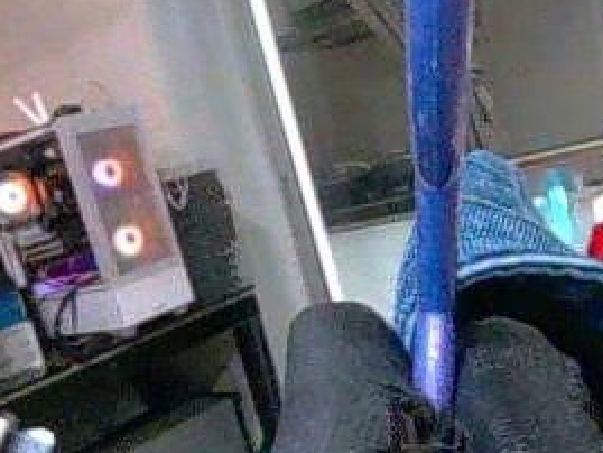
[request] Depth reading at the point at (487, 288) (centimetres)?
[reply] Roughly 10.2 cm from the viewpoint.
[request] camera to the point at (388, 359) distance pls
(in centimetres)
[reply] Roughly 8.2 cm from the viewpoint.
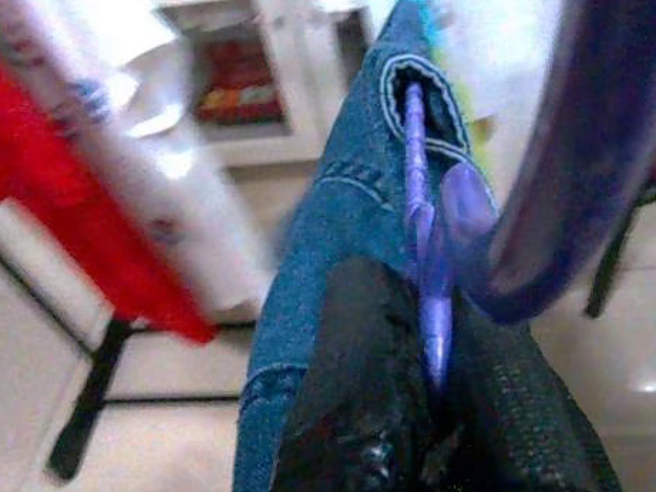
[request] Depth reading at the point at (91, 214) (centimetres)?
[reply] Roughly 59.2 cm from the viewpoint.
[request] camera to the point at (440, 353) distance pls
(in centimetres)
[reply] Roughly 7.0 cm from the viewpoint.
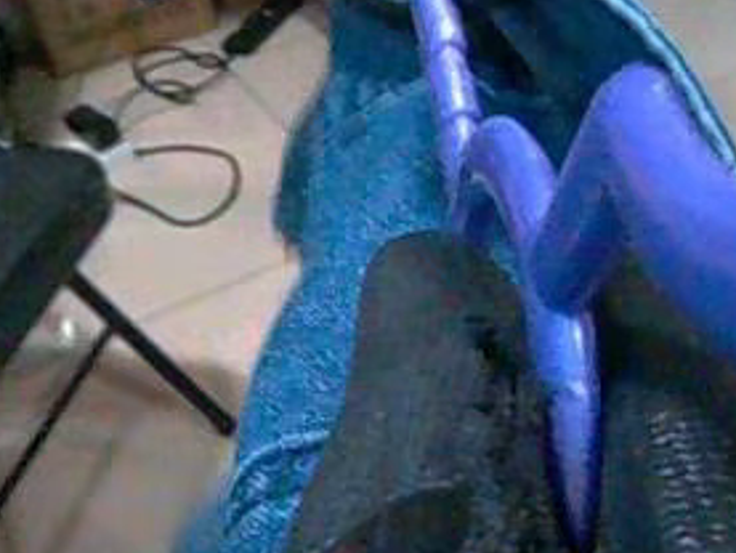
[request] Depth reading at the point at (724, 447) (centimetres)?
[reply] Roughly 6.2 cm from the viewpoint.
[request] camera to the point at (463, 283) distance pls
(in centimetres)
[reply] Roughly 7.6 cm from the viewpoint.
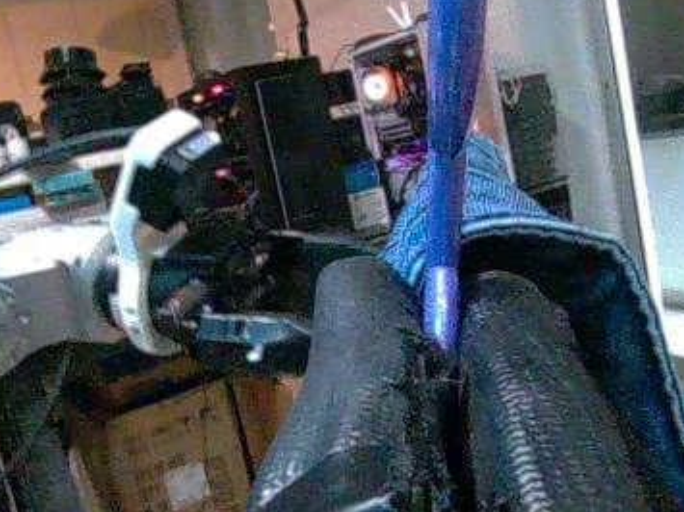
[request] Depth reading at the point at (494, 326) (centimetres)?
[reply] Roughly 7.9 cm from the viewpoint.
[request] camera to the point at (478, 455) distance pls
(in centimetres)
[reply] Roughly 6.6 cm from the viewpoint.
